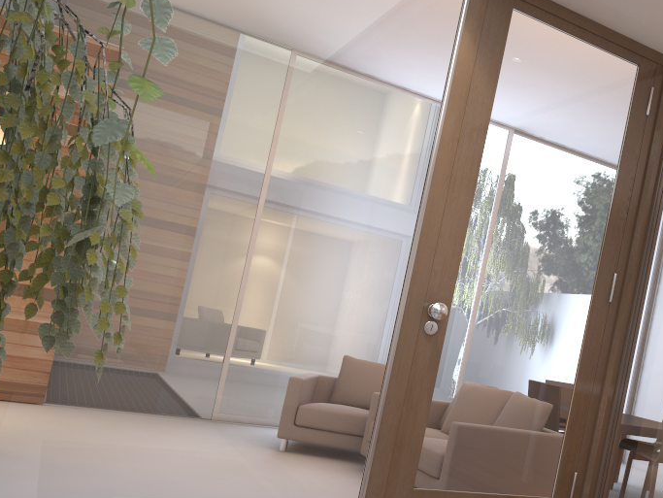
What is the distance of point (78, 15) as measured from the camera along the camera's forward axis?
10.8 ft

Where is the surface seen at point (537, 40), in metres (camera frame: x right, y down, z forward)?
(0.88, -0.96, 3.76)

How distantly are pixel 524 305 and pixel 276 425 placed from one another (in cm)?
118

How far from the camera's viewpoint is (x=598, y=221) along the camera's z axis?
383 cm

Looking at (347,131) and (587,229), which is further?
(587,229)

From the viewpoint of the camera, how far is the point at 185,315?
11.0 ft

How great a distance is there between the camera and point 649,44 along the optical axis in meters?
3.88

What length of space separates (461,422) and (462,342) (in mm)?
362

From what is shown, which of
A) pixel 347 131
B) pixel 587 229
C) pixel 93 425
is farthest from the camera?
pixel 587 229

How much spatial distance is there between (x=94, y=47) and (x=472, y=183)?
4.69ft

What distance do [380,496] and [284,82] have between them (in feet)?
5.61

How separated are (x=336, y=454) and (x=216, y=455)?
0.44 m

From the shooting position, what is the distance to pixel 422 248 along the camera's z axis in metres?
3.59

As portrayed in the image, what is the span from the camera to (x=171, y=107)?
11.0 ft

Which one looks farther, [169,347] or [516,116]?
[516,116]

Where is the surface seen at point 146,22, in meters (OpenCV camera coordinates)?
(-0.61, -0.77, 3.36)

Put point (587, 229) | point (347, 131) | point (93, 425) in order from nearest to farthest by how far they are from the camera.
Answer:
point (93, 425) < point (347, 131) < point (587, 229)

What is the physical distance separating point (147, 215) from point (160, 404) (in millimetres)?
682

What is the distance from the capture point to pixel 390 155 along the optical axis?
141 inches

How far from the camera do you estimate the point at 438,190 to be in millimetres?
3610

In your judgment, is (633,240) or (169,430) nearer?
(169,430)

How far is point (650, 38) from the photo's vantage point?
12.5ft

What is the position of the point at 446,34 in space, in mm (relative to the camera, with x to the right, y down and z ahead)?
(459, -916, 3646)
